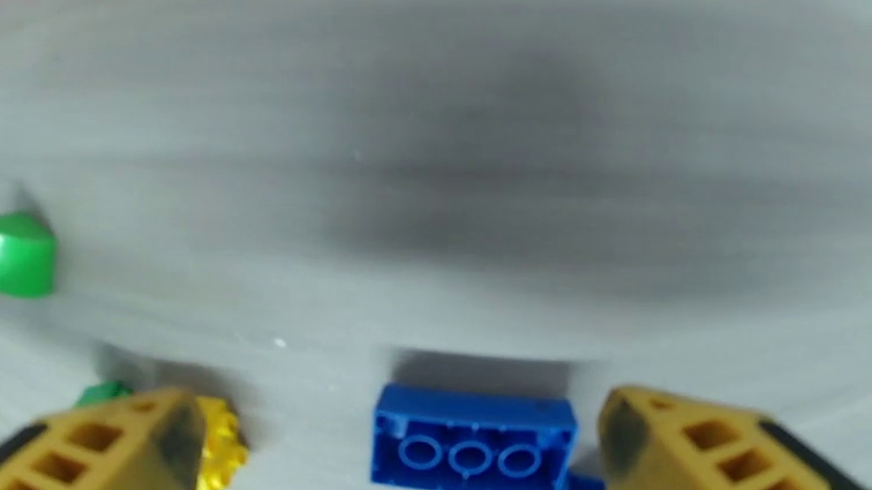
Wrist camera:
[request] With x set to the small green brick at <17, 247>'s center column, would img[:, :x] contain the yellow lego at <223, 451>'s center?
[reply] no
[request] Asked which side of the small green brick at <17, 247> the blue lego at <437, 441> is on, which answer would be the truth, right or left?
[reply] right
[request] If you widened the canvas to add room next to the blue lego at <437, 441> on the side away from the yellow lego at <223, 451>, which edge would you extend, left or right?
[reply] right
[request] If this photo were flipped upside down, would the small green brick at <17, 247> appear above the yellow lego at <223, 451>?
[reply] no
